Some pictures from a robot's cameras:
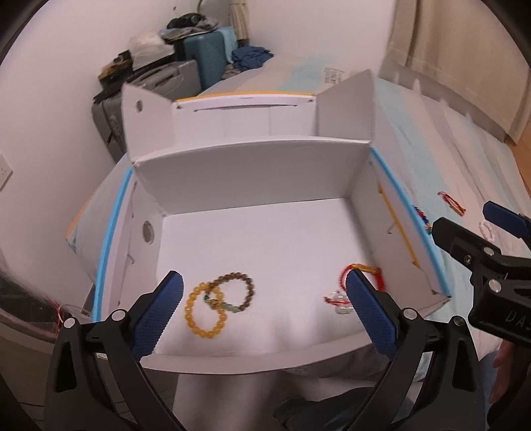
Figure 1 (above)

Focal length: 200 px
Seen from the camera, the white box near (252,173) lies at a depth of 11 inches.
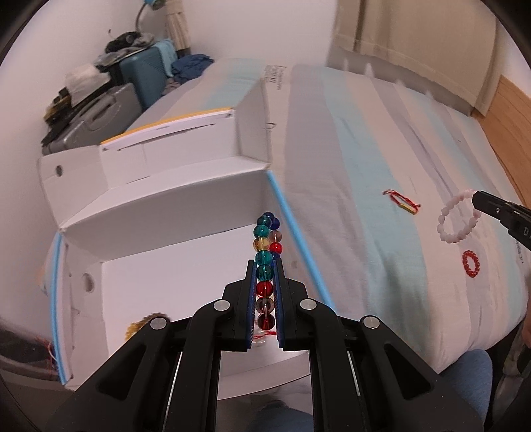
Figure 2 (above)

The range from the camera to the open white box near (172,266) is 12 inches.
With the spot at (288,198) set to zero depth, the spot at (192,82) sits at 17 inches.
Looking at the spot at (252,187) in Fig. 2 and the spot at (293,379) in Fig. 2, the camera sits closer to the spot at (293,379) in Fig. 2.
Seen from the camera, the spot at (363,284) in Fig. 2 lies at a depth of 11 inches.
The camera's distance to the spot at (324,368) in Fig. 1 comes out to 8 inches.
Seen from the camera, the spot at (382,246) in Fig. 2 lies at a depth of 13 inches.
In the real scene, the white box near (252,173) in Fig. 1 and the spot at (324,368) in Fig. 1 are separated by 11 inches, point to point.
